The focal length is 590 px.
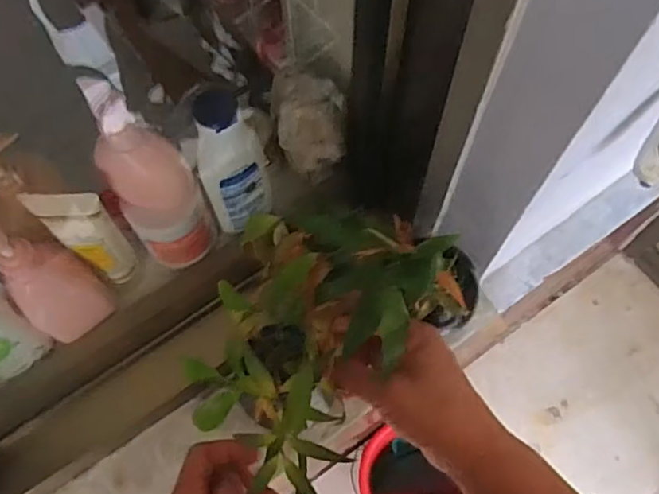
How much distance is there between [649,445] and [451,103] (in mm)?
1160

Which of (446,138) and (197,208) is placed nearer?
(446,138)

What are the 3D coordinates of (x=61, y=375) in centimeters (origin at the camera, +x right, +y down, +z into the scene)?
(-24.5, 11.7, 52.6)

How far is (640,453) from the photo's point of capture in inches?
49.92

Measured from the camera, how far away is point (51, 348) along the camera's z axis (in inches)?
20.65

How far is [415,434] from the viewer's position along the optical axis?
0.362 m

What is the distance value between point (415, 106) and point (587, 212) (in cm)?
28.5

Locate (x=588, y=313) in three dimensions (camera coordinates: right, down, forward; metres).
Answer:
(0.589, 0.153, 1.367)

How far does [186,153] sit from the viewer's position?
1.570 ft

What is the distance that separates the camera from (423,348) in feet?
1.234

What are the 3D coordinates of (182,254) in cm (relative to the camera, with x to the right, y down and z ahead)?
(-13.9, 0.8, 55.6)

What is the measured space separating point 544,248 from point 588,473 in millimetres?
867

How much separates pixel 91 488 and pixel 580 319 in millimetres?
1156

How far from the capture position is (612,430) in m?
1.287

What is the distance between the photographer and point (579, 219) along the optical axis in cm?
62.9

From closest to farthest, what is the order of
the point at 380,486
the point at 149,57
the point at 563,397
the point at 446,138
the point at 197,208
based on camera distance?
1. the point at 446,138
2. the point at 197,208
3. the point at 380,486
4. the point at 563,397
5. the point at 149,57

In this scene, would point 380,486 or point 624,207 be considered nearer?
point 624,207

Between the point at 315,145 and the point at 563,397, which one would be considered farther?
the point at 563,397

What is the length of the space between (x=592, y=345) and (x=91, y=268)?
1172 mm

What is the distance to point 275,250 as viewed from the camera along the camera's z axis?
0.449 m

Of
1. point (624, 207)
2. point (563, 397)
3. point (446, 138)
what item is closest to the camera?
point (446, 138)

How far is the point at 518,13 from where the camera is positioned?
1.152ft

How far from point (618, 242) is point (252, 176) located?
1145 millimetres
